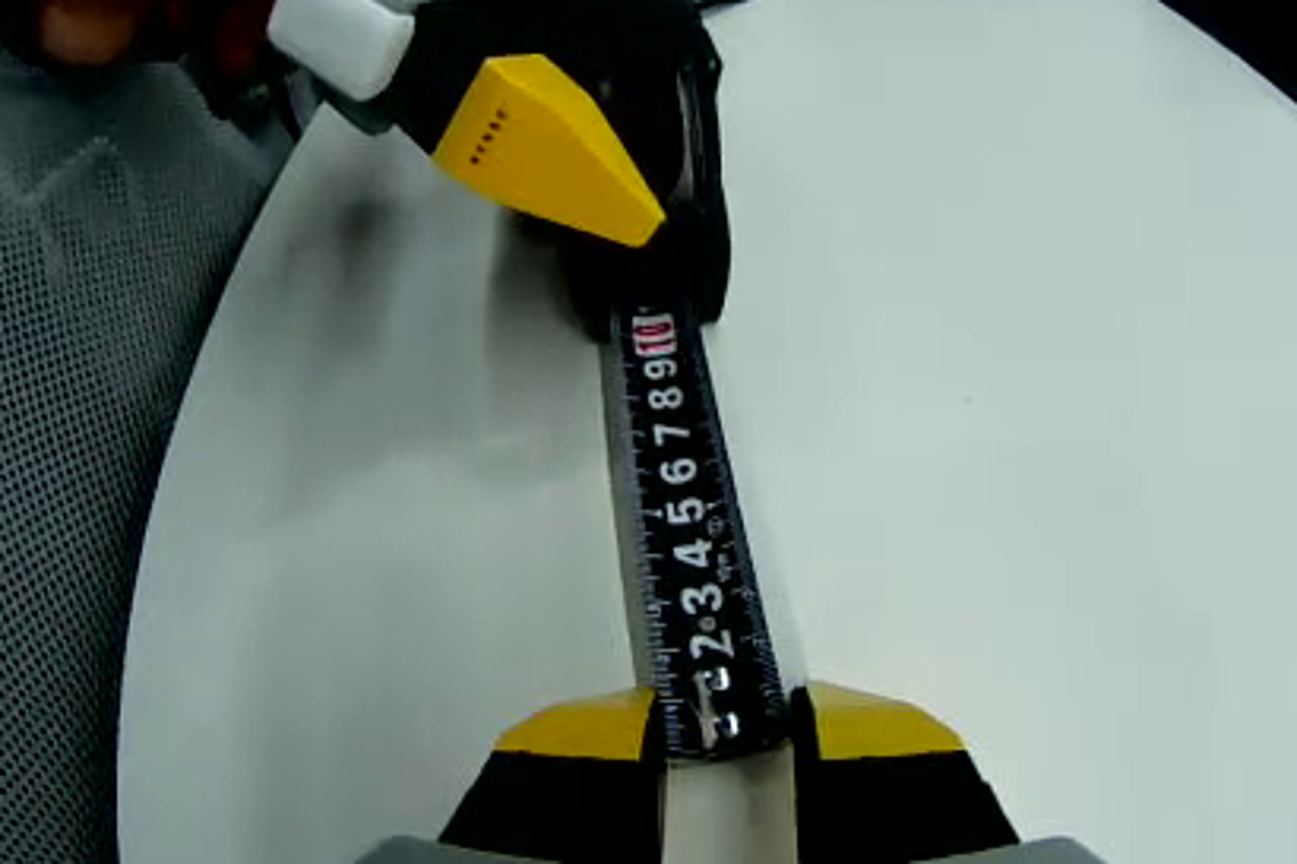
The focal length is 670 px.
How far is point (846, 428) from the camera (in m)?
0.164
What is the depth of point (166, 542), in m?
0.146
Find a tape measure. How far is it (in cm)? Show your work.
Location: (694, 593)
Opposite edges: (624, 544), (741, 517)
Span in pixels = sqrt((741 - 624)^2 + (544 - 517)^2) = 120 px
True span ≈ 2.4 cm
Distance = focal length * true span / span in pixels = 670 * 2.4 / 120 = 13.4 cm
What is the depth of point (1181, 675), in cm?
11.7
